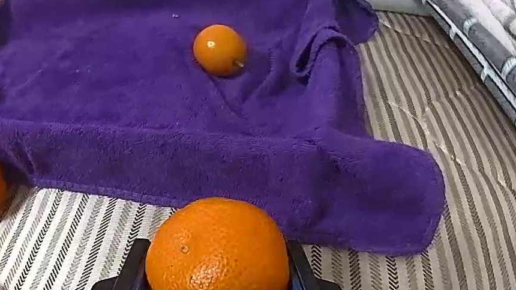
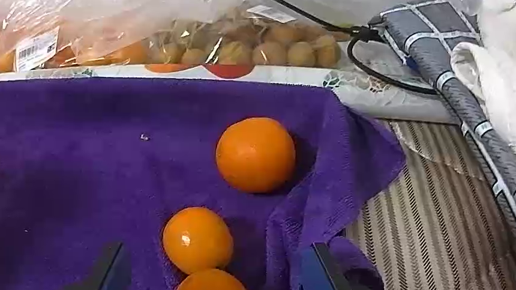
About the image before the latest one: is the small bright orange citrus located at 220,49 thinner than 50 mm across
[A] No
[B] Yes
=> [B]
